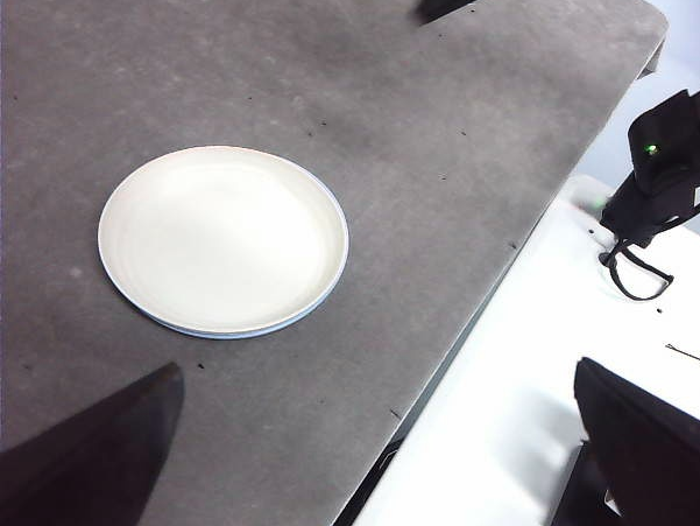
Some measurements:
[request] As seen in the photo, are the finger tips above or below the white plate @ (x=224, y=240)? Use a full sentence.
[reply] The finger tips appear below the white plate @ (x=224, y=240) in the photo.
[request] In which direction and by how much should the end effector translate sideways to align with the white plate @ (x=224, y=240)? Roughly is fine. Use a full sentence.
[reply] The lateral move that lines the hand up with the white plate @ (x=224, y=240) is 15 centimeters left.
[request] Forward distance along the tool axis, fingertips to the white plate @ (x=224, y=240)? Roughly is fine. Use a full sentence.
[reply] The remaining forward travel before the fingers are even with the white plate @ (x=224, y=240) is 35 centimeters.
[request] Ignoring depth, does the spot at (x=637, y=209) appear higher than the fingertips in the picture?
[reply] Yes.
